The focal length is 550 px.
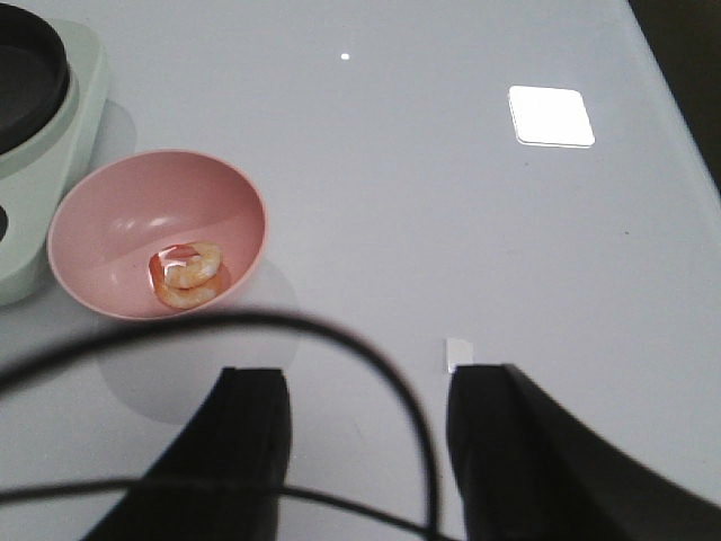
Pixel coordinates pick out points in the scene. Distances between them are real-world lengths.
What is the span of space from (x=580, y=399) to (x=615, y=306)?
0.086 m

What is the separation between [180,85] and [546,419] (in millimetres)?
501

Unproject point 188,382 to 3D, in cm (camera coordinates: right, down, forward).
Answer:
(-11.0, 8.2, 36.5)

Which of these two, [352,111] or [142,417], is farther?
[352,111]

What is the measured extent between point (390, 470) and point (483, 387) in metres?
0.261

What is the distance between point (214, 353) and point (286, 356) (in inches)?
1.91

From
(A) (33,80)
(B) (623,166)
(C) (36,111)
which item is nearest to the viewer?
(C) (36,111)

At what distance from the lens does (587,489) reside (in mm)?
74

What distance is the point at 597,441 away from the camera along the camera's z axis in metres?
0.085

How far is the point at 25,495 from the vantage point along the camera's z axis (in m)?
0.320

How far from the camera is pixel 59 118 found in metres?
0.392

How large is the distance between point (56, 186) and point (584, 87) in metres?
0.486

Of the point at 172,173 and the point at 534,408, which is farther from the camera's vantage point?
the point at 172,173

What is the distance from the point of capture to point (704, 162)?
0.521 m

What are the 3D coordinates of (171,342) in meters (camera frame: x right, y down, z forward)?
(-0.126, 0.058, 0.379)

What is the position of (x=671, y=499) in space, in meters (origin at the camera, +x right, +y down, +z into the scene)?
(0.040, 0.031, 0.071)

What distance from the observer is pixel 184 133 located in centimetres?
48.2

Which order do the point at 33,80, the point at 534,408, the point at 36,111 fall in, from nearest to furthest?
the point at 534,408 < the point at 36,111 < the point at 33,80

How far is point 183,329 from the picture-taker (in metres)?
0.385

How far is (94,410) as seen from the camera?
1.147ft

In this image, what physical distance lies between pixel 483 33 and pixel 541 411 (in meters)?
0.581

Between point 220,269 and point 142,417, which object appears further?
point 220,269

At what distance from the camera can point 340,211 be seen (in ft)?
1.480
